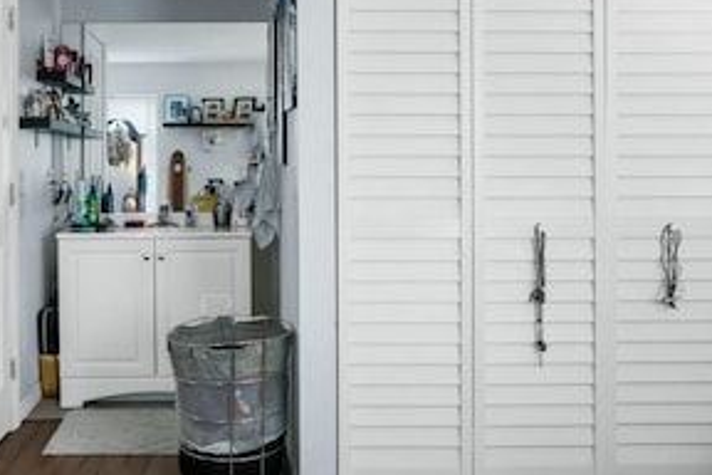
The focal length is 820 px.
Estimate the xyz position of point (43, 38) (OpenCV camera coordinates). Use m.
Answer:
(-1.64, -1.04, 4.08)

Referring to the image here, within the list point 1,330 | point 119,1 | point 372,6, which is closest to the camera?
point 372,6

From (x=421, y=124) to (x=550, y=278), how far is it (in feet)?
2.27

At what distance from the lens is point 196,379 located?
2839 millimetres

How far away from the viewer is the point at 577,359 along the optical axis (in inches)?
116

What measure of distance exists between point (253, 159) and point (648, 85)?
2.18 m

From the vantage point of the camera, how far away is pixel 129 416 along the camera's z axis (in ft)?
12.7

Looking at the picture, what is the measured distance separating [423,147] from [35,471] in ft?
6.44

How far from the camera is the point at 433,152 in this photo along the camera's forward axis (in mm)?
2838

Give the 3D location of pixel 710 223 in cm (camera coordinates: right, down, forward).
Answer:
(121, -5, 299)

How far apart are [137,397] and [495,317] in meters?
2.11

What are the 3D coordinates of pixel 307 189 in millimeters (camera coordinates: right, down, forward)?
(-170, -165, 2756)

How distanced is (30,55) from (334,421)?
2.42 metres

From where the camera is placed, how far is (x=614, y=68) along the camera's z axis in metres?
2.90

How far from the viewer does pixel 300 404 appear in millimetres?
2816

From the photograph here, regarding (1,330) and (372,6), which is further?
(1,330)

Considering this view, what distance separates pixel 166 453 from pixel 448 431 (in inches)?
48.8

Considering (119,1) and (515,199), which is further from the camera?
(119,1)

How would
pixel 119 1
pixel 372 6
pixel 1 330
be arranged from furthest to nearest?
pixel 119 1, pixel 1 330, pixel 372 6

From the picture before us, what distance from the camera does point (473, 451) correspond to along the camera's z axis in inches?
114

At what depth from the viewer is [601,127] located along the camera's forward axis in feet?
9.54

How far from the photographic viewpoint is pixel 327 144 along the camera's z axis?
275 centimetres

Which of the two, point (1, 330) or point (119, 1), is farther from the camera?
point (119, 1)
